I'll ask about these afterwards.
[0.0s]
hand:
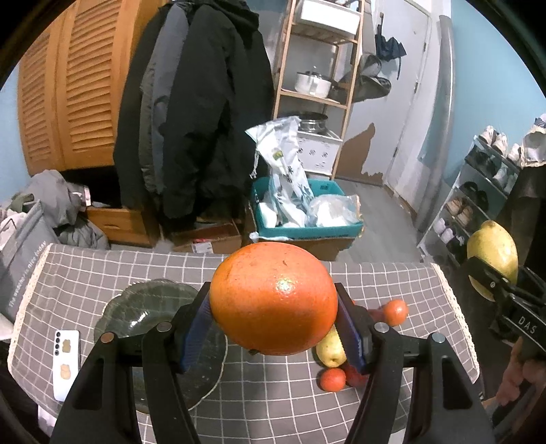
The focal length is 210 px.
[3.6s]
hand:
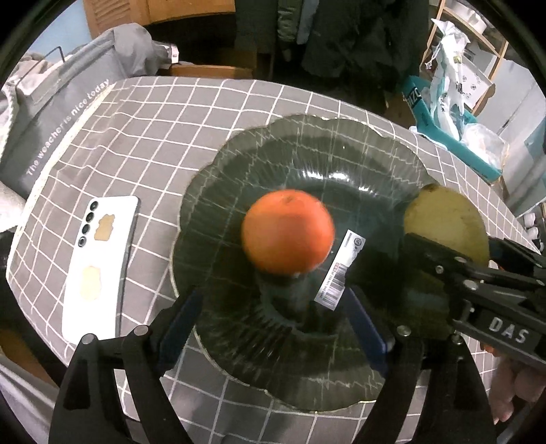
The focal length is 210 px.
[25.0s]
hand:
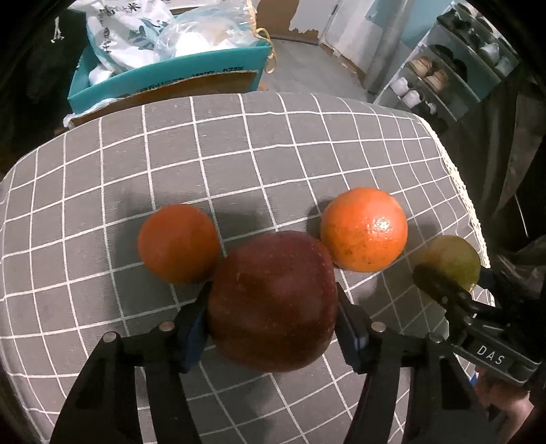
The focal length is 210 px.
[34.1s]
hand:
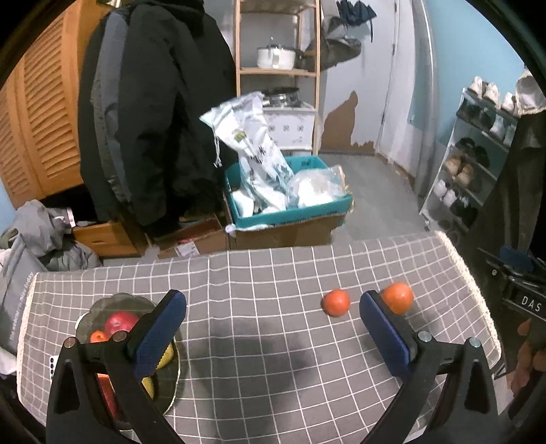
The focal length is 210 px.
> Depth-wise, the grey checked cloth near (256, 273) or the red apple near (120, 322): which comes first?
the red apple
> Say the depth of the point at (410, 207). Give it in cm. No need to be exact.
around 119 cm
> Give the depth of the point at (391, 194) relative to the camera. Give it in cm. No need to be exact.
around 128 cm
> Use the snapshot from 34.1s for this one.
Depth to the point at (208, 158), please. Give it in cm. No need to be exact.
around 56 cm
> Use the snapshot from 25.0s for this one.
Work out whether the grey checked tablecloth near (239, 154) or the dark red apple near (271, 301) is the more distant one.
the grey checked tablecloth
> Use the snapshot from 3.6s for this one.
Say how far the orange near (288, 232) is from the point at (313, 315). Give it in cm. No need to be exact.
around 8 cm
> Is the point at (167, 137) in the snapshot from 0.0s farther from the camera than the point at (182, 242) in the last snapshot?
nope
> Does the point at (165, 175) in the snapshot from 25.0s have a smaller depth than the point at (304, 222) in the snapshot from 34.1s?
yep
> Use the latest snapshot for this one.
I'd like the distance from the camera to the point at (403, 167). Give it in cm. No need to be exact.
around 151 cm
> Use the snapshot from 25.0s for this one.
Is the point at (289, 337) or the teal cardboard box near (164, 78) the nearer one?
the point at (289, 337)
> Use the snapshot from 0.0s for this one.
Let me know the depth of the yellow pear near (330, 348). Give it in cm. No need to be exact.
around 29 cm
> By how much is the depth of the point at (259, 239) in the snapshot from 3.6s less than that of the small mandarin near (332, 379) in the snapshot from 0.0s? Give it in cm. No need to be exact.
13 cm
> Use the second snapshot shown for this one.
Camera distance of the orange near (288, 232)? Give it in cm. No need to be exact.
around 13 cm
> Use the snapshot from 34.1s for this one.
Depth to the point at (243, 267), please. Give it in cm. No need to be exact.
around 38 cm
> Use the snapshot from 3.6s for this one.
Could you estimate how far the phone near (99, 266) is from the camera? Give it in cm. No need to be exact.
around 14 cm
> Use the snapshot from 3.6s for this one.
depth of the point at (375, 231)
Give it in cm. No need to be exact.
around 19 cm
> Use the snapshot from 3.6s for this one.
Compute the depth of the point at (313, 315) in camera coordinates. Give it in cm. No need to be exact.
around 16 cm
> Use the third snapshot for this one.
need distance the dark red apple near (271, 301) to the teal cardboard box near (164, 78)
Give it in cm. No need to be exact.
around 34 cm
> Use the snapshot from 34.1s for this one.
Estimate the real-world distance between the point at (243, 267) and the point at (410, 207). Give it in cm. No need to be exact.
around 131 cm
